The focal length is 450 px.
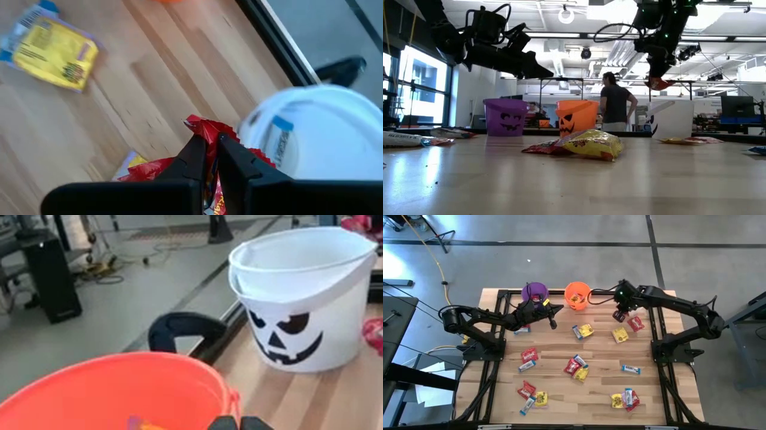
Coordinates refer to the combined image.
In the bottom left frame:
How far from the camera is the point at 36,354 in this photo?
2808mm

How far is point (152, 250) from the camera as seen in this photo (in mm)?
4532

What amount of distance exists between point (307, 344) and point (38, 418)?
0.867ft

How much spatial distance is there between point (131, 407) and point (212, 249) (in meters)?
3.97

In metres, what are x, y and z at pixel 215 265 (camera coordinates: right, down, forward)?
(0.196, -0.461, 3.767)

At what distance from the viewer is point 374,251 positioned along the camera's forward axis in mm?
412

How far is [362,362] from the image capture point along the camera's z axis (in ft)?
1.50

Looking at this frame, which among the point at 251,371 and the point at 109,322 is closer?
the point at 251,371

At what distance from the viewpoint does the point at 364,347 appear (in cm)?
48.3

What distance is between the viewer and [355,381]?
1.407 feet

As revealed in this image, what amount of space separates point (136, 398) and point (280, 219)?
4.49 m

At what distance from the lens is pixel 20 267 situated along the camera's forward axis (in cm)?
381.7

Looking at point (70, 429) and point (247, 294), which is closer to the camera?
point (70, 429)

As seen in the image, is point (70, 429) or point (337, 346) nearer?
point (70, 429)

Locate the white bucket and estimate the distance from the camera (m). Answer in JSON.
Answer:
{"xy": [303, 303], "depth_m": 0.413}

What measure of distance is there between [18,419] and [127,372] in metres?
0.07

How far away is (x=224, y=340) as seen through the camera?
21.26 inches

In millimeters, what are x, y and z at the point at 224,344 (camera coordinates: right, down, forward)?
(40, 28, 542)
